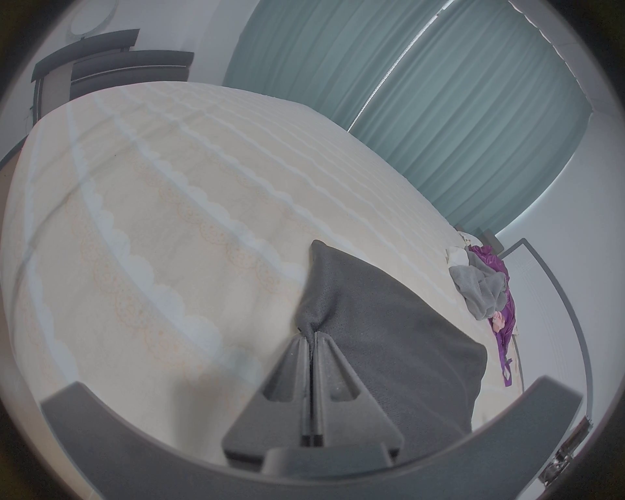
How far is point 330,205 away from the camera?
22.9cm

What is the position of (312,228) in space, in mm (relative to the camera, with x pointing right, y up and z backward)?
(0, 24, -180)

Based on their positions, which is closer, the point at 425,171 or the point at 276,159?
the point at 276,159

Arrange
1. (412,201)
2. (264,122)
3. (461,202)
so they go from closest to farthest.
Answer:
1. (264,122)
2. (412,201)
3. (461,202)

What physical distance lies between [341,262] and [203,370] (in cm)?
13.6

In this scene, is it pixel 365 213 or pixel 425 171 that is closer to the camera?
pixel 365 213

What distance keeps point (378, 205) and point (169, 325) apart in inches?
14.67

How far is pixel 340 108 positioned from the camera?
1159 mm

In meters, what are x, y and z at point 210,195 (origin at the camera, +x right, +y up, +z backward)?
(-0.096, 0.052, -0.139)

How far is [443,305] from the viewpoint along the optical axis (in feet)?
0.792

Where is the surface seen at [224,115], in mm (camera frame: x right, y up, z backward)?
(-177, 275, -259)

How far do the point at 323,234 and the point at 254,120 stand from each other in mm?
323

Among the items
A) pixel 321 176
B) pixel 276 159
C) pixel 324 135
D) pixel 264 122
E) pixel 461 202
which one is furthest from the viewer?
pixel 461 202

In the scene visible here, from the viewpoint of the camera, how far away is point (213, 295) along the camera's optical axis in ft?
0.311

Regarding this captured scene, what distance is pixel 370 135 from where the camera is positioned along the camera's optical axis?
1.199 metres

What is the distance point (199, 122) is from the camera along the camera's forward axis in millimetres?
202

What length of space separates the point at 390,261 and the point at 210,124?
359 millimetres

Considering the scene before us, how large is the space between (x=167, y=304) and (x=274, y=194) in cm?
14.9

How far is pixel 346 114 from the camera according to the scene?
1171mm

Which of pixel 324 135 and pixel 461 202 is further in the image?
pixel 461 202

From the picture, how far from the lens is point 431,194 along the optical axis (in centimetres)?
125.6

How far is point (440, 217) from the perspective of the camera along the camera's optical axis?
87.2 cm

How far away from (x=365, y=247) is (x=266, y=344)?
0.542 feet
